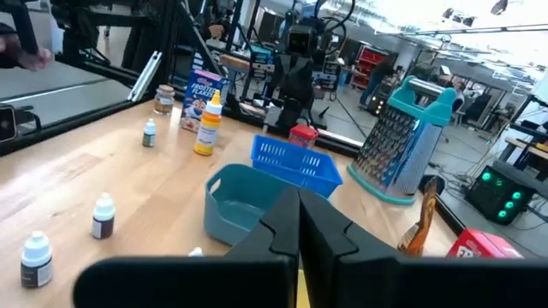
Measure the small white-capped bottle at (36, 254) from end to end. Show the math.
Actual span ~ 4.6 cm
Edge pixels: (36, 231), (36, 287)
Apparent span = 287 - 231 = 56 px
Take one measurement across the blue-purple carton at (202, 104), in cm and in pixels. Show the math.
Actual span ~ 12.4 cm
Edge pixels: (196, 131), (211, 73)
Apparent span = sqrt((211 - 196)**2 + (131 - 73)**2) = 60 px
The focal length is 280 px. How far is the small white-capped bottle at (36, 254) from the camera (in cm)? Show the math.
Distance from the camera = focal length * actual span / apparent span = 280 * 4.6 / 56 = 23.0 cm
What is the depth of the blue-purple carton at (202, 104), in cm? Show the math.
Distance from the camera = focal length * actual span / apparent span = 280 * 12.4 / 60 = 57.9 cm
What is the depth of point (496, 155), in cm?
356.2
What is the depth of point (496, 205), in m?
2.91
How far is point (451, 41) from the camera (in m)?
3.82
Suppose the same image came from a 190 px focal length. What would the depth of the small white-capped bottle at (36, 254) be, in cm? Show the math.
Distance from the camera = focal length * actual span / apparent span = 190 * 4.6 / 56 = 15.6 cm
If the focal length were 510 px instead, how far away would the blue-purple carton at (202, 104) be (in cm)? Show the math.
Distance from the camera = focal length * actual span / apparent span = 510 * 12.4 / 60 = 105.4 cm
